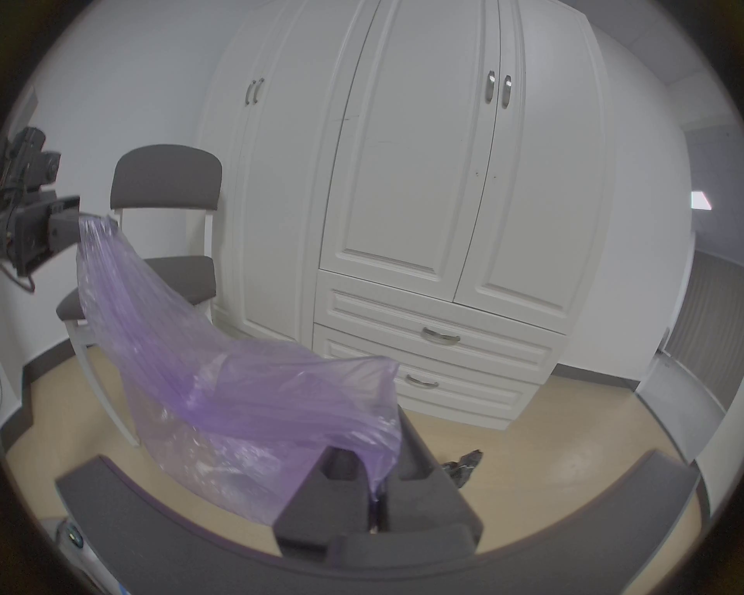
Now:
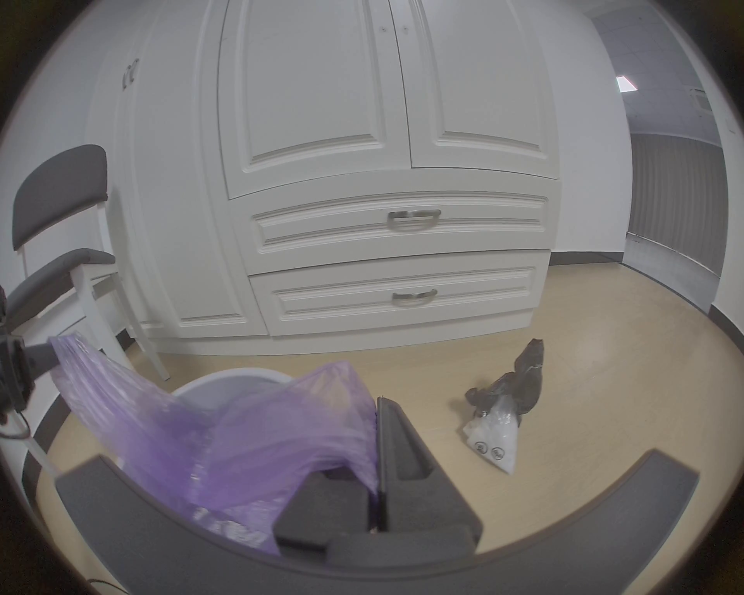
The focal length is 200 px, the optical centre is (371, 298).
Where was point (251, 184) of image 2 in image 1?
[338, 267]
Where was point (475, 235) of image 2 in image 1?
[480, 359]
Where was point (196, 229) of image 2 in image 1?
[286, 273]
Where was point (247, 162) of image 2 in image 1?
[341, 250]
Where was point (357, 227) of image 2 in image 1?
[399, 327]
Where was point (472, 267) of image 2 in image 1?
[470, 378]
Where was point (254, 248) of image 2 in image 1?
[325, 308]
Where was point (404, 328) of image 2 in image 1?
[406, 397]
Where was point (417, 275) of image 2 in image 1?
[429, 370]
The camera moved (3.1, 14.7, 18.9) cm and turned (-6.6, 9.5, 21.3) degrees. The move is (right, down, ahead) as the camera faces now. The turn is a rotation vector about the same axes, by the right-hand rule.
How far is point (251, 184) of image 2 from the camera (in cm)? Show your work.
Match in image 1: (338, 267)
Lens distortion: too large to triangulate
Estimated depth ~ 35.2 cm
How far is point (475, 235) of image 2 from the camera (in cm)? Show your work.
Match in image 1: (480, 359)
Lens distortion: too large to triangulate
Estimated depth ~ 41.0 cm
